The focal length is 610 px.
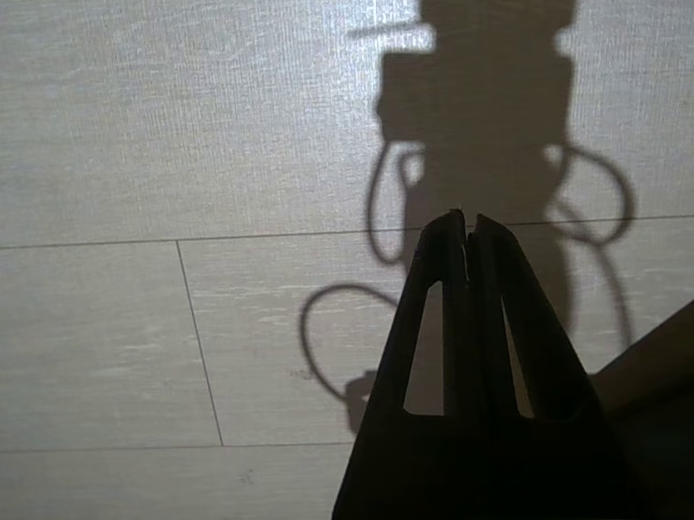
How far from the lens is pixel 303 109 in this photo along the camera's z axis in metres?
0.430

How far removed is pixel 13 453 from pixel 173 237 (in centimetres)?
28.4

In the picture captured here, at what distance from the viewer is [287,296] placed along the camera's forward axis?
1.601 feet

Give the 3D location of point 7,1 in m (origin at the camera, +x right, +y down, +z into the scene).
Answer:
(-0.225, -0.174, 0.429)

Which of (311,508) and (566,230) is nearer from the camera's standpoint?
(566,230)

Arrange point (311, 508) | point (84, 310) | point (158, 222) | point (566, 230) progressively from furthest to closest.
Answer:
1. point (311, 508)
2. point (84, 310)
3. point (158, 222)
4. point (566, 230)

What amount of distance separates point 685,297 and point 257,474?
40.1cm

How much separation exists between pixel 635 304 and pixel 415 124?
8.83 inches

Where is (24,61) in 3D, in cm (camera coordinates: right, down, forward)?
(-22.2, -13.8, 44.3)

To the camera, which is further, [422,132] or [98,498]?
[98,498]

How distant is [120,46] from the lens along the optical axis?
16.92 inches

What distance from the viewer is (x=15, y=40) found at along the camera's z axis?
43.8cm

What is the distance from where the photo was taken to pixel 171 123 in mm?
446

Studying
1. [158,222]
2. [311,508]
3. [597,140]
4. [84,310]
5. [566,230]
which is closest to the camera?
[597,140]

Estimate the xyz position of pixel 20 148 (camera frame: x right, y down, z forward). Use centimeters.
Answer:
(-23.7, -8.2, 46.8)

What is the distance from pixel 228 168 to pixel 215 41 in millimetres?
88

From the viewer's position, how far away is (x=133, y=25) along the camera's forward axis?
0.424 meters

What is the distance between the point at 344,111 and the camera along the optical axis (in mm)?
427

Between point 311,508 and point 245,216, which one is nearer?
point 245,216

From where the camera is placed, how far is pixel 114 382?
54.1 centimetres

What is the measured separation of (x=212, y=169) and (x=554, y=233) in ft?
0.847

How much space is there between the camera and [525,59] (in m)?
0.398

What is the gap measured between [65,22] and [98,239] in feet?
0.515
